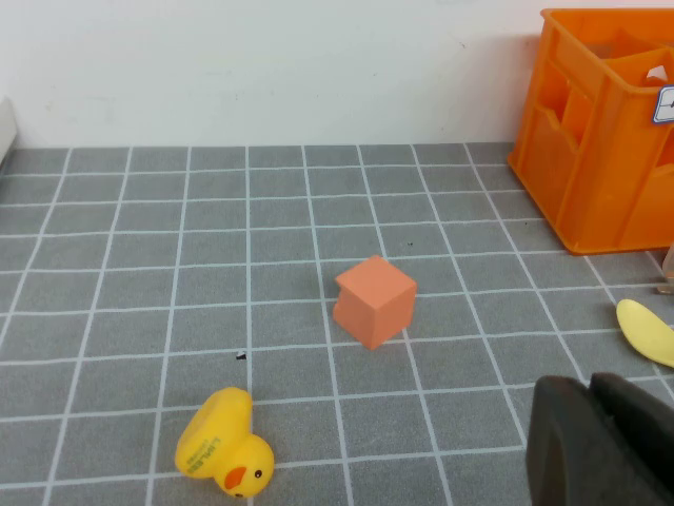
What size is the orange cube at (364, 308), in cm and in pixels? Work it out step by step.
True size ≈ 5.0 cm
Edge pixels: (344, 329), (401, 272)
Apparent size = sqrt((401 - 344)^2 + (329 - 272)^2) = 81 px
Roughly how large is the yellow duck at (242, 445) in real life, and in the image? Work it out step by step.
True size ≈ 4.4 cm
Edge pixels: (190, 422), (273, 459)
Apparent size = sqrt((273 - 190)^2 + (459 - 422)^2) = 91 px
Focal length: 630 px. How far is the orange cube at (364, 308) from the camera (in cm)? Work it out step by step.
Distance from the camera = focal length * true size / apparent size = 630 * 5.0 / 81 = 38.9 cm
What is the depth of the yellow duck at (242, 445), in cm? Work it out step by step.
Distance from the camera = focal length * true size / apparent size = 630 * 4.4 / 91 = 30.5 cm
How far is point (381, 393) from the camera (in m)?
0.364
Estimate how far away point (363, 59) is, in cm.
52.4
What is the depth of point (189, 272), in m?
0.436
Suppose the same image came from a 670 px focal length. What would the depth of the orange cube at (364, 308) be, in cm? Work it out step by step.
Distance from the camera = focal length * true size / apparent size = 670 * 5.0 / 81 = 41.4 cm
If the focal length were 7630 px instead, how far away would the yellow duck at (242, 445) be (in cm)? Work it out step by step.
Distance from the camera = focal length * true size / apparent size = 7630 * 4.4 / 91 = 368.9 cm
